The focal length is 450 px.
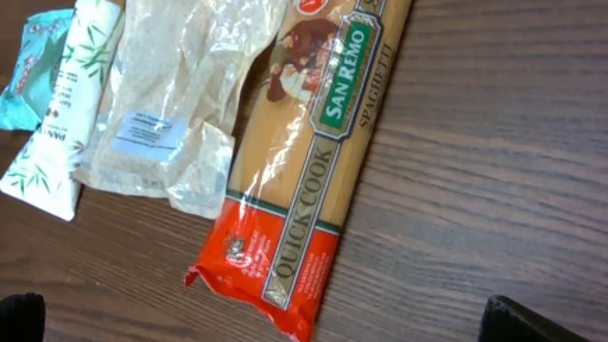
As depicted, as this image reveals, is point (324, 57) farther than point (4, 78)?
No

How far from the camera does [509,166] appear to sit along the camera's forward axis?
0.865 feet

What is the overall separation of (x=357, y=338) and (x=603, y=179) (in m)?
0.156

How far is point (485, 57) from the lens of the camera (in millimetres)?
281

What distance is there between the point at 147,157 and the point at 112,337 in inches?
5.50

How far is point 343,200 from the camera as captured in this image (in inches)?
10.83

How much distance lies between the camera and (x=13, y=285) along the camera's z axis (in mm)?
380

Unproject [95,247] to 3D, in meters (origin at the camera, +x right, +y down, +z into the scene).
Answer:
(-0.170, 0.063, 0.356)

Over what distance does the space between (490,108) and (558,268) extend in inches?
3.68

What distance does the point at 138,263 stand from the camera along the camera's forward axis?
0.338m

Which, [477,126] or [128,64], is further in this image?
[128,64]

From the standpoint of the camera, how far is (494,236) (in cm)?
25.9

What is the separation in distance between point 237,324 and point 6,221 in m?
0.263

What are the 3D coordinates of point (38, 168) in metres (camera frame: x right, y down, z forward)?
(-0.225, -0.002, 0.362)

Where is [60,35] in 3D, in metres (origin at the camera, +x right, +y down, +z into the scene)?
(-0.222, -0.124, 0.388)

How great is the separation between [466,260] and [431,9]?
160 mm

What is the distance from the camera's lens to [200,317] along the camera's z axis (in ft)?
1.018

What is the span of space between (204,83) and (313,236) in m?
0.138

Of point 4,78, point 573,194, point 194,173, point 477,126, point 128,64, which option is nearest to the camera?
point 573,194

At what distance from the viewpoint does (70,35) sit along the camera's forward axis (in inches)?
13.93

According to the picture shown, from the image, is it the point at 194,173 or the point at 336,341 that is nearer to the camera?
the point at 336,341

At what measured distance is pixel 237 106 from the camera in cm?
32.0

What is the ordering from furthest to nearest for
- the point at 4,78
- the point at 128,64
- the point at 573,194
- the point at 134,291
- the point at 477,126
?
the point at 4,78 > the point at 128,64 > the point at 134,291 > the point at 477,126 > the point at 573,194
